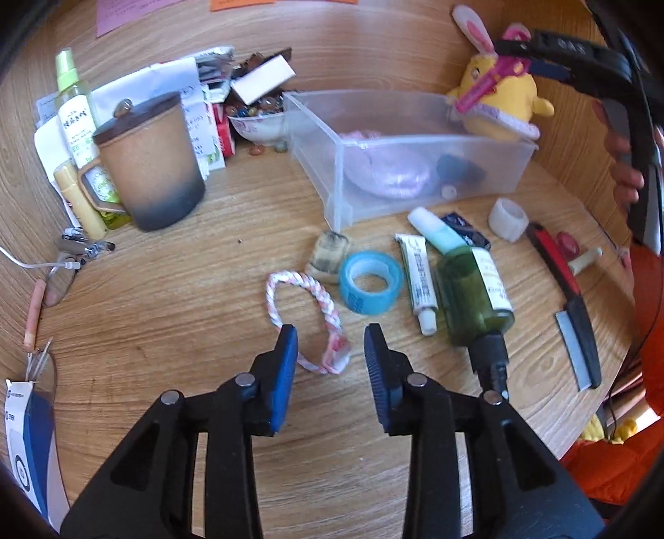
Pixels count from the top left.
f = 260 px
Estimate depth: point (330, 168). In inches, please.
About 6.5 inches
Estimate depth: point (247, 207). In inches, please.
About 8.7 inches
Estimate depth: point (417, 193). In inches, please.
About 8.0 inches
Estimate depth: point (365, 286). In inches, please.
About 6.6 inches
